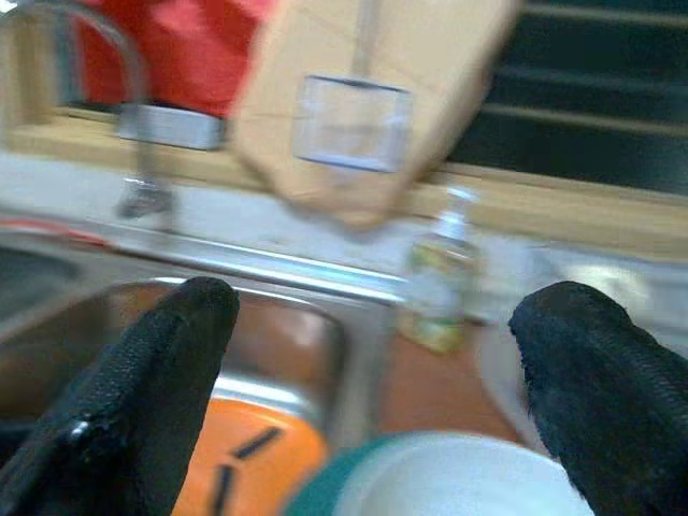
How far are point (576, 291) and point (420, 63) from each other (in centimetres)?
52.5

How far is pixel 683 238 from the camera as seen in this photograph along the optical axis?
54.5 centimetres

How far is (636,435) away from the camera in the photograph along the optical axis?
6.3 cm

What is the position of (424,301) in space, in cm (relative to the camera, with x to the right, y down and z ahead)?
(9.2, 5.5, 49.2)

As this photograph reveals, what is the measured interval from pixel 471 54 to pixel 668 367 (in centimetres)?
55.2

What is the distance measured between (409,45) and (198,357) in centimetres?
55.6

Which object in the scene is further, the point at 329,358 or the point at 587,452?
the point at 329,358

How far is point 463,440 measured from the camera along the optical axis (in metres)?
0.264

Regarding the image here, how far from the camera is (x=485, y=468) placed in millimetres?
261

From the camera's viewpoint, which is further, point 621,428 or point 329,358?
point 329,358

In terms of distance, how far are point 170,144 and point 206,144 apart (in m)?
0.063

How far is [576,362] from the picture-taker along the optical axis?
76 millimetres

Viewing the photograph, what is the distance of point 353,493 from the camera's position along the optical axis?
21.8 centimetres

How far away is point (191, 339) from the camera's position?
0.248 ft

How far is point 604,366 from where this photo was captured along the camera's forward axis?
7.0 cm

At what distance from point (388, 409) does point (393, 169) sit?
303mm

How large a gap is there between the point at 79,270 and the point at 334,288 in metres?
0.361

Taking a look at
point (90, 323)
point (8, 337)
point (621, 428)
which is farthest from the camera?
point (90, 323)

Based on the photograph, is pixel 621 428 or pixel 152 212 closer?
pixel 621 428

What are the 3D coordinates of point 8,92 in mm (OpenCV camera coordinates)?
(-536, -256, 689)

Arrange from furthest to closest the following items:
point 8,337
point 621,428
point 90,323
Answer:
1. point 90,323
2. point 8,337
3. point 621,428

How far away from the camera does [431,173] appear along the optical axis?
0.626m

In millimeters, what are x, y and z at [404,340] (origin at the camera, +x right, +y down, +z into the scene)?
(73, 105, 517)
